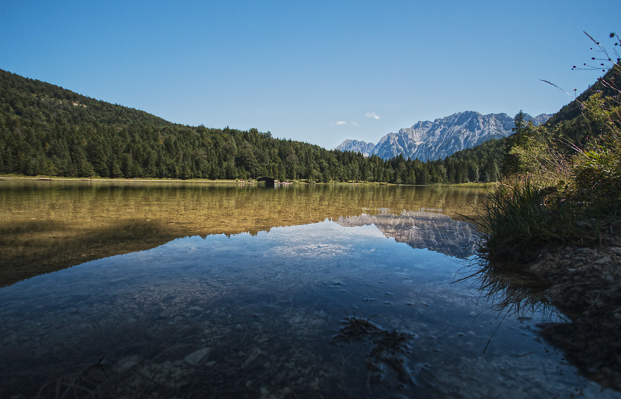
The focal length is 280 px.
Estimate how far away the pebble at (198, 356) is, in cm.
339.6
